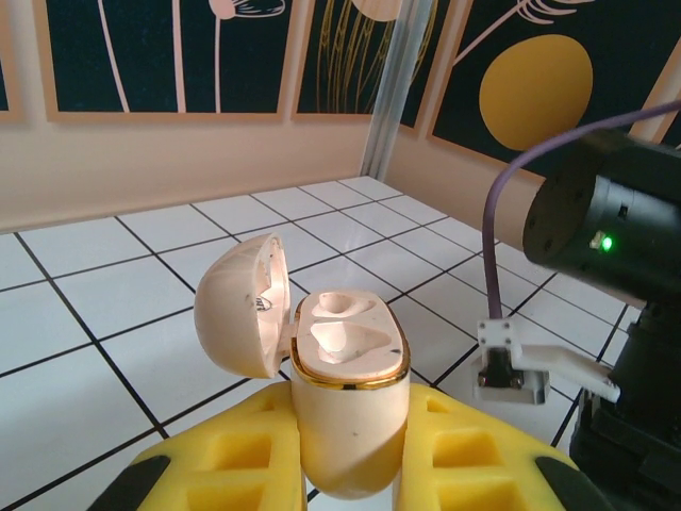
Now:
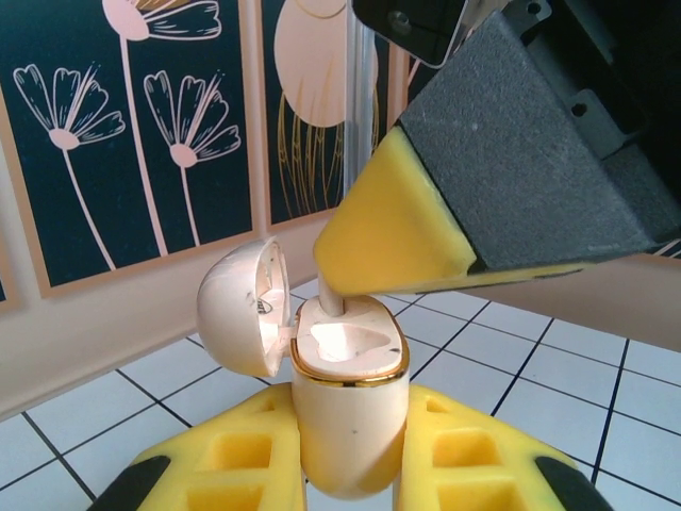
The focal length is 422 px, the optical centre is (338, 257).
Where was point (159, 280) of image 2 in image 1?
[171, 138]
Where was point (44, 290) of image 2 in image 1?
[50, 112]
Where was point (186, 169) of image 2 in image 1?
[222, 22]
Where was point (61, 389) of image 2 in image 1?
[55, 223]
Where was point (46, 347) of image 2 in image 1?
[45, 175]
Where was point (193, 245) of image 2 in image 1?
[213, 110]
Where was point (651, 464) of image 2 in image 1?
hidden
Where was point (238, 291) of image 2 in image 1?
moved
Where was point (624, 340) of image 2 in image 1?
[623, 304]
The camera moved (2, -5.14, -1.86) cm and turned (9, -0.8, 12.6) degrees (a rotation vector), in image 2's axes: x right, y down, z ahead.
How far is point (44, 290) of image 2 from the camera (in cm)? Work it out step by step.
Same point in image 1: (50, 112)
Lens distortion: small
Corrected for the turn = (50, 112) rotated by (-9, 0.8, -12.6) degrees = (50, 245)
Disparity in y = 245 - 290 = -45 px
Pixels from centre = 245 - 257 = -12 px
Depth = (focal length · move down - pixels from centre · move ahead) / disparity = (422 · (-5.14) - (-12) · (-1.86)) / (-45) = (-2169.08 - 22.32) / (-45) = -2191.4 / (-45) = 48.7 cm
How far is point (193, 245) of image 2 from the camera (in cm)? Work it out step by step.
Same point in image 1: (213, 110)
Lens distortion: small
Corrected for the turn = (213, 110) rotated by (-9, 0.8, -12.6) degrees = (203, 209)
Disparity in y = 209 - 245 = -36 px
Pixels from centre = 209 - 257 = -48 px
Depth = (focal length · move down - pixels from centre · move ahead) / disparity = (422 · (-5.14) - (-48) · (-1.86)) / (-36) = (-2169.08 - 89.28) / (-36) = -2258.36 / (-36) = 62.7 cm
